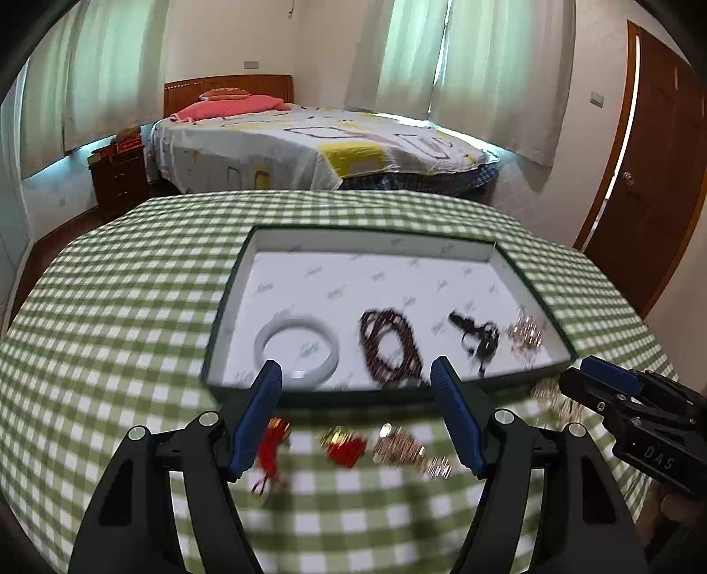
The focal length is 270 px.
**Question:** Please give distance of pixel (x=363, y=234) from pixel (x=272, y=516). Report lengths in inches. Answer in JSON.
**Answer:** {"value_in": 11.7}

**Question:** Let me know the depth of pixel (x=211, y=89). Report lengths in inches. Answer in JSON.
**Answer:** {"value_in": 62.2}

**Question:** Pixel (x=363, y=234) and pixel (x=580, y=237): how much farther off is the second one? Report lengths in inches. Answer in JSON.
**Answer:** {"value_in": 37.5}

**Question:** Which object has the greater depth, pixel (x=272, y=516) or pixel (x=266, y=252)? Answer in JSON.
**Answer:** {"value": "pixel (x=266, y=252)"}

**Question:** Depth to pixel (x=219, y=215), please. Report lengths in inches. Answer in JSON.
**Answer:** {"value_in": 14.9}

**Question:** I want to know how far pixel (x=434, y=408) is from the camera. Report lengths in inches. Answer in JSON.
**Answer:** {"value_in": 7.5}

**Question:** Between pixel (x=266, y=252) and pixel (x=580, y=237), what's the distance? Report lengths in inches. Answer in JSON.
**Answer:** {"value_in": 72.9}

